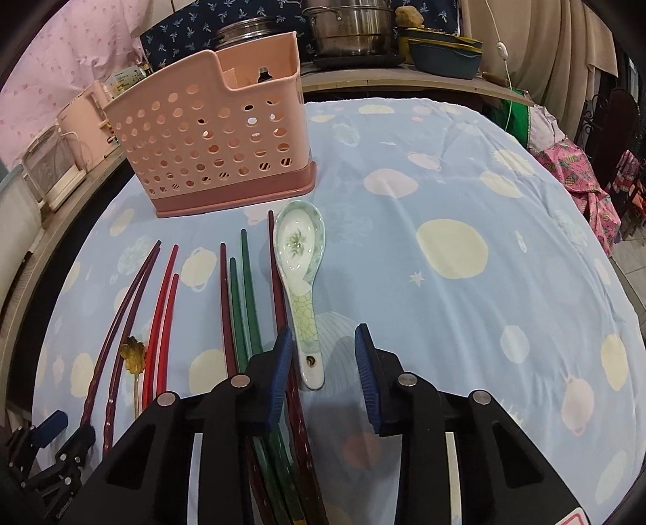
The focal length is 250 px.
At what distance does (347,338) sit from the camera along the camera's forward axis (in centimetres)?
13.3

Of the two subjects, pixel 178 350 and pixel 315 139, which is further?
pixel 315 139

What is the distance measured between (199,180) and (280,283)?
131 mm

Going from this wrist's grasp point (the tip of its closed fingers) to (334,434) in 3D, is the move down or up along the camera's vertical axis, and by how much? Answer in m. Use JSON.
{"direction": "down", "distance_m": 0.043}

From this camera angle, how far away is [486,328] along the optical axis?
0.399 feet

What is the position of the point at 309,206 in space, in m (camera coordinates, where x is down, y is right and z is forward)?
(-0.044, -0.010, 0.168)

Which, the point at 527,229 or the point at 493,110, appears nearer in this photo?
the point at 527,229

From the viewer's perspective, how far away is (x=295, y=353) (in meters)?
0.132

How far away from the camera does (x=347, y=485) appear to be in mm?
87

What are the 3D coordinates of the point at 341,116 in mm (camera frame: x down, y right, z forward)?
(-242, 27, 336)

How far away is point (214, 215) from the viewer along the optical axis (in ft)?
0.713

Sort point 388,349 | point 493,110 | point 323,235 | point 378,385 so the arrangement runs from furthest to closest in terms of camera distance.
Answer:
point 493,110 → point 323,235 → point 388,349 → point 378,385

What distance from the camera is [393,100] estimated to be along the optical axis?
1.248 feet

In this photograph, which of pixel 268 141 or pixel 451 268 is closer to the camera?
pixel 451 268

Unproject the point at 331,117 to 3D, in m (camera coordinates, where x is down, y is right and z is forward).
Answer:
(-0.236, 0.010, 0.333)

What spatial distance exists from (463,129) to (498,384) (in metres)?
0.350

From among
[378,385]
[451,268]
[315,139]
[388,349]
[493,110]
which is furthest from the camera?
[493,110]

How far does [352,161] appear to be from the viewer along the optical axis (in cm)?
23.8

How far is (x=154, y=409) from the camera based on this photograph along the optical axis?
0.057 m

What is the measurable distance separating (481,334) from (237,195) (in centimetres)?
22.0

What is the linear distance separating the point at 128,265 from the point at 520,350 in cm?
33.0

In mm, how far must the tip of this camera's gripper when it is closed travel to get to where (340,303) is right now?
26

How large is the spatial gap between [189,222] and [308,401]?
19.8 centimetres

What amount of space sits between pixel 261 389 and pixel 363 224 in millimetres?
137

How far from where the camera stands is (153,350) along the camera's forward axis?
5.49 inches

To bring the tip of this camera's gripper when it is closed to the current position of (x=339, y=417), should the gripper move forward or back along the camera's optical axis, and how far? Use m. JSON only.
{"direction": "back", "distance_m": 0.020}

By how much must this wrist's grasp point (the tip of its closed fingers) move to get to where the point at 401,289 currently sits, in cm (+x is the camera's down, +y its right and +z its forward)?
(-2.6, 4.5, 1.6)
